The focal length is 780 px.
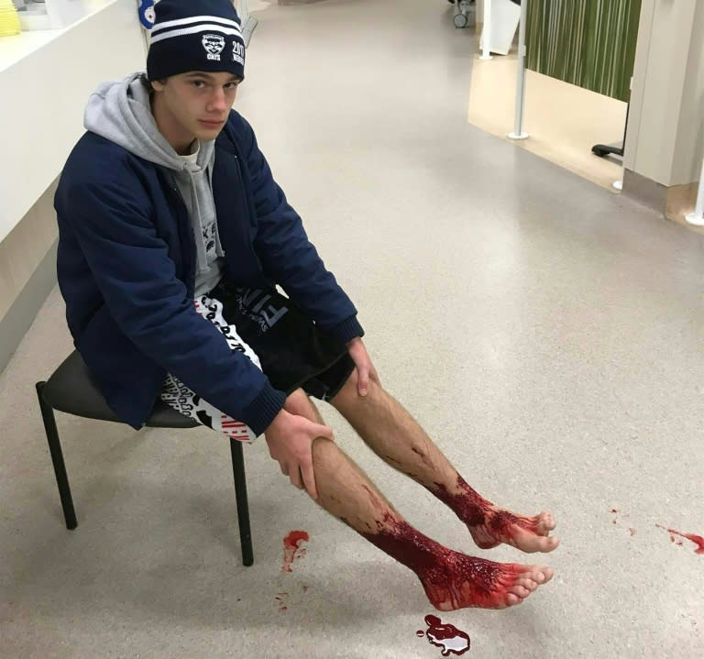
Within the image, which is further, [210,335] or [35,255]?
[35,255]

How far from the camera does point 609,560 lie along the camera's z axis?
1.50 meters

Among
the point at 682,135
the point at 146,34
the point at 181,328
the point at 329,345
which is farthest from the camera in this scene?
the point at 146,34

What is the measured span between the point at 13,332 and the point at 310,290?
1.25 metres

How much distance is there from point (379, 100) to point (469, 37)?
86.2 inches

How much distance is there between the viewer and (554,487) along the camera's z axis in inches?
66.3

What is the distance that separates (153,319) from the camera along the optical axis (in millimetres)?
1204

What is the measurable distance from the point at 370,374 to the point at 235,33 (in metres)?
0.64

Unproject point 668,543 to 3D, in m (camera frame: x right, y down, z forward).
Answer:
(0.62, 0.42, 1.53)

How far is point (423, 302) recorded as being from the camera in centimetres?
249

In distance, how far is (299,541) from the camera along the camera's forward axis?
62.1 inches

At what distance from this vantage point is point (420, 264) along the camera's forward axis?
2.74 meters

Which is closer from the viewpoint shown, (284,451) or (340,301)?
(284,451)

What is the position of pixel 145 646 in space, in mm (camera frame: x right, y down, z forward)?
(-361, 554, 1365)

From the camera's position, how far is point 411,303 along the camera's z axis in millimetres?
2479

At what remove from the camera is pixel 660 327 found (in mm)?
2252

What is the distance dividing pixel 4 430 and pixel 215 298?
2.73 ft

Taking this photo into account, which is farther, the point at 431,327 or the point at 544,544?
the point at 431,327

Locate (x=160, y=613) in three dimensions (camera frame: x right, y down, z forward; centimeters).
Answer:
(-35, 52, 143)

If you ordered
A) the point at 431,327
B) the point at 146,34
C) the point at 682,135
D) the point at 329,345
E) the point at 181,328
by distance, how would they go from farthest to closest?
the point at 146,34
the point at 682,135
the point at 431,327
the point at 329,345
the point at 181,328

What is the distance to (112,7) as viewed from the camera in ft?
9.56

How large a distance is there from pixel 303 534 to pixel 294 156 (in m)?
2.68

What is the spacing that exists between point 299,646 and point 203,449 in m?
0.63
